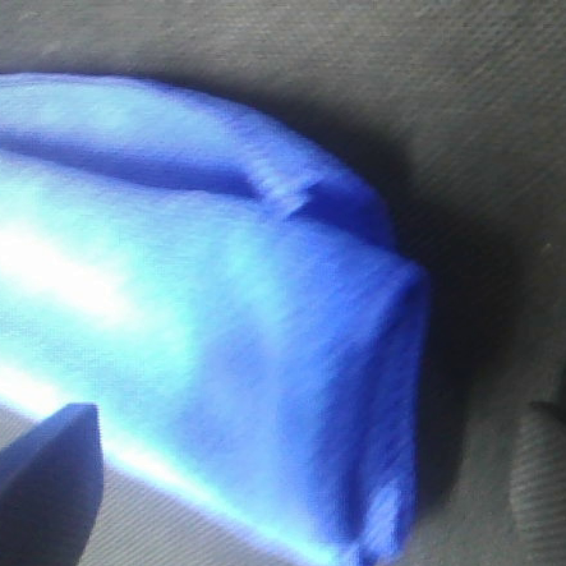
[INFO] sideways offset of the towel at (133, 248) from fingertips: left: 4 cm
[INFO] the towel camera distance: 13 cm
